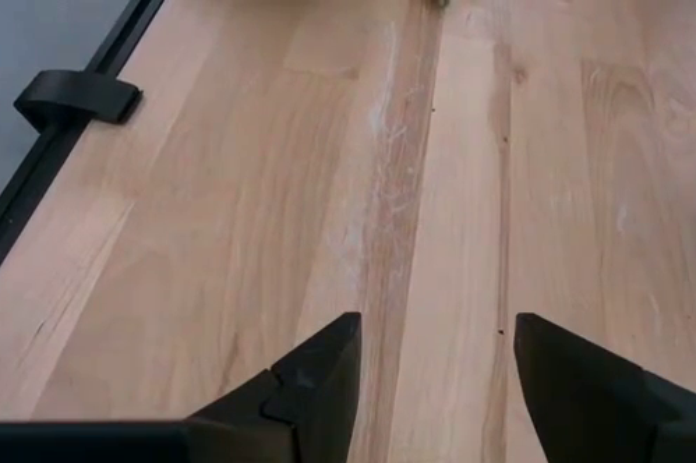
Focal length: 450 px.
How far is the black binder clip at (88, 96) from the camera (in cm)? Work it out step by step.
Physical span ≈ 6.6 cm
Endpoints: (14, 104), (142, 91)
Span in pixels = √((142 − 14)² + (104 − 91)²) = 129 px
Depth = focal length × physical span / span in pixels = 450 × 6.6 / 129 = 23.0 cm
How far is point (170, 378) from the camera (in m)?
0.18
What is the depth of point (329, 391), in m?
0.07
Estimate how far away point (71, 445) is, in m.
0.04
